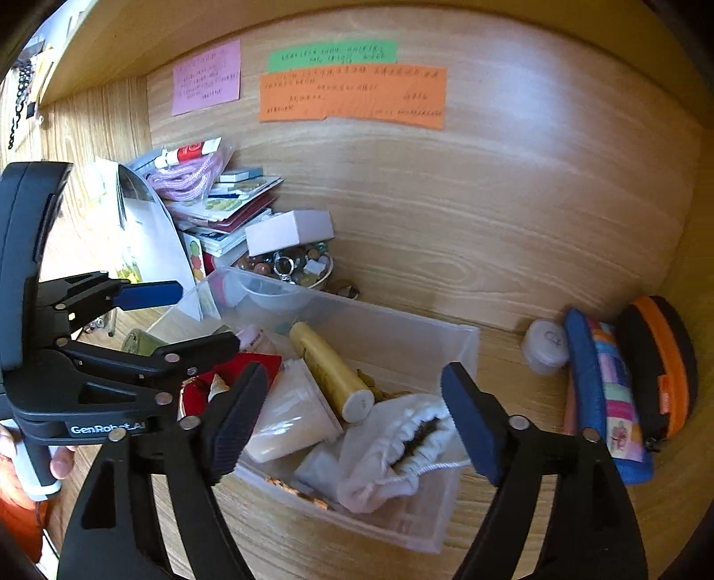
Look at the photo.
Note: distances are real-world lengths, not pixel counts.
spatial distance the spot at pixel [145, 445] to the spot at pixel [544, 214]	32.6 cm
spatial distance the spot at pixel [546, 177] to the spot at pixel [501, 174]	4.7 cm
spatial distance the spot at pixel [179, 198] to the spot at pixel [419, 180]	25.8 cm
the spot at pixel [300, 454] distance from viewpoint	18.8 cm
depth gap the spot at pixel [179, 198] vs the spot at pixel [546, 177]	5.2 cm
